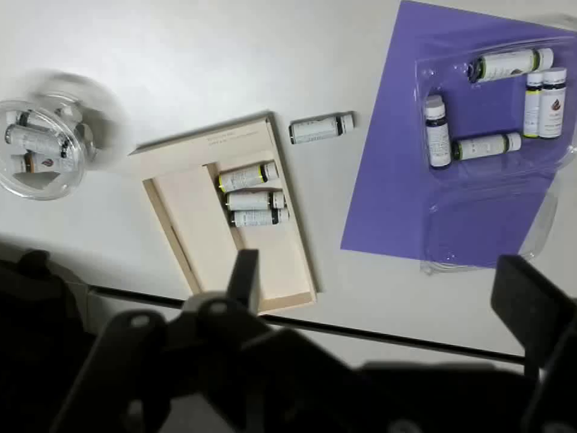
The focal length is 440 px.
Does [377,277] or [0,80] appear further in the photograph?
[377,277]

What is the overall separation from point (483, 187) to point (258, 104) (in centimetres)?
31.6

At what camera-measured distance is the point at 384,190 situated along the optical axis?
1.951 feet

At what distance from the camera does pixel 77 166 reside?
51.6 centimetres

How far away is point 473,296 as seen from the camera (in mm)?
681

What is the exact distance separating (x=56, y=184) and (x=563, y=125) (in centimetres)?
62.3

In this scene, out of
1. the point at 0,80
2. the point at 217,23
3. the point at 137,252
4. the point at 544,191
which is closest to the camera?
the point at 217,23

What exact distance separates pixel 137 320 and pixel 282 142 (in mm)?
475

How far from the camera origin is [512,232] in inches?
24.37

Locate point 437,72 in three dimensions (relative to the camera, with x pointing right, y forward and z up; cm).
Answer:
(17.5, 51.6, 16.9)

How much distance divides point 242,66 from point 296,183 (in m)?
0.164

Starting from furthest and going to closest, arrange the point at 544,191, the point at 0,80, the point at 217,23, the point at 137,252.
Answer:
the point at 137,252 → the point at 544,191 → the point at 0,80 → the point at 217,23

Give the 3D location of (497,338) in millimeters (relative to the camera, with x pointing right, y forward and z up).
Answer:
(345, 722, -202)

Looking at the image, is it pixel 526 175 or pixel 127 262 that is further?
pixel 127 262

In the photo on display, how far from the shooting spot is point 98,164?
58.7 cm

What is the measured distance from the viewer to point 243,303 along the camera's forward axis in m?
0.125

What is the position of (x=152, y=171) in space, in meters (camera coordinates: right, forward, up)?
(-0.171, 0.561, 0.057)

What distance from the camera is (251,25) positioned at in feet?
1.640

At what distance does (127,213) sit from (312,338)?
352 mm

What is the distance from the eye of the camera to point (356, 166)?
1.903 feet

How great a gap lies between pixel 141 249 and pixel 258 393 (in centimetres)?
59.3

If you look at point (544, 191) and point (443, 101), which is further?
point (544, 191)

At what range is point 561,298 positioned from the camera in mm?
125
